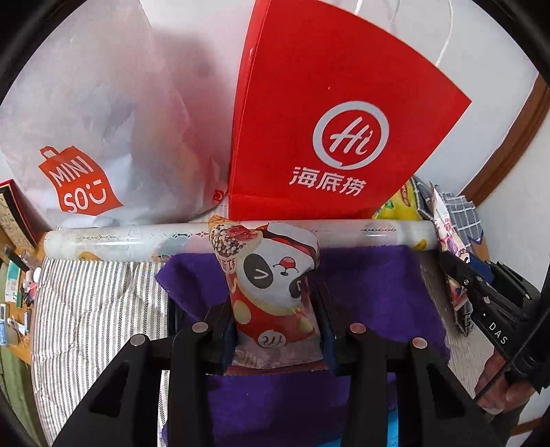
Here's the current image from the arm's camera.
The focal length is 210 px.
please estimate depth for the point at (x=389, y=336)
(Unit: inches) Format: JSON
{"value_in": 9.0}
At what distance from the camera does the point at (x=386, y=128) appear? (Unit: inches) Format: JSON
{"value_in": 7.0}
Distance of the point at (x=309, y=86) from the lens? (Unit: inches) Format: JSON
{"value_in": 5.6}
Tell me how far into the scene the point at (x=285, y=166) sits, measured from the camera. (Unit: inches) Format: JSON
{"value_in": 8.6}
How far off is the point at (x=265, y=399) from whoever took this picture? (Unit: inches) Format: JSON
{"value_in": 6.4}
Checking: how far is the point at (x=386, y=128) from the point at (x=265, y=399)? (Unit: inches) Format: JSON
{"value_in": 11.8}
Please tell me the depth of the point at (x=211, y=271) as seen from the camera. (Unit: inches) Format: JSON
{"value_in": 8.3}
